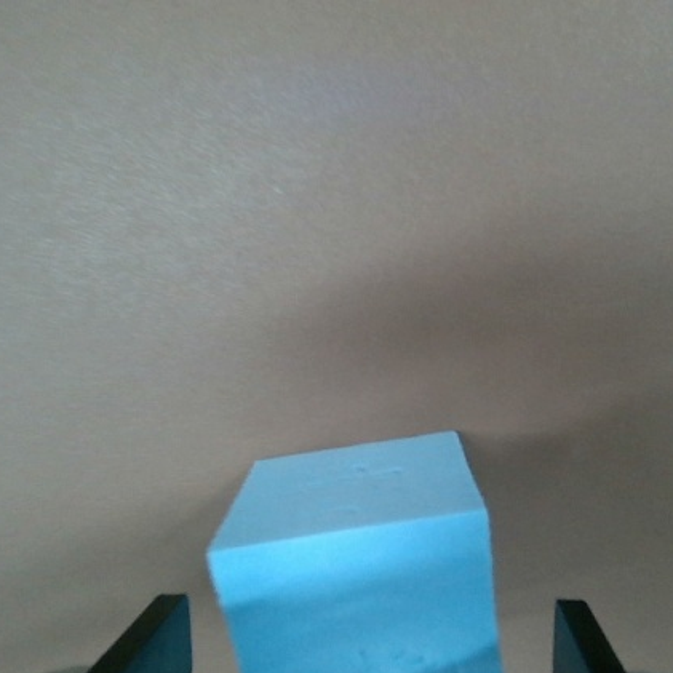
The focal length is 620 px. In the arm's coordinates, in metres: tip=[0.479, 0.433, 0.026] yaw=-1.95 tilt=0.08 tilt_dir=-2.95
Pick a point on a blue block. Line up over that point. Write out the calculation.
Blue block: pixel (362, 605)
Going straight down, the gripper lands at: (377, 611)
Gap right in the image ≈ -0.003 m
Gap up in the image ≈ 0.018 m
Image right, in the arm's axes = (cos(yaw), sin(yaw)) = (cos(-1.95), sin(-1.95)) = (-0.370, -0.929)
Image up, in the arm's axes = (-sin(yaw), cos(yaw)) = (0.929, -0.370)
Move = gap right · image right + gap up · image up = -0.003 · (-0.370, -0.929) + 0.018 · (0.929, -0.370) = (0.018, -0.004) m
Goal = tip + move = (0.479, 0.433) + (0.018, -0.004) = (0.497, 0.429) m
Distance to move = √(0.018² + (-0.004)²) = 0.018 m
Lined up before the move (within 0.02 m)? 0.018 < 0.02, so yes
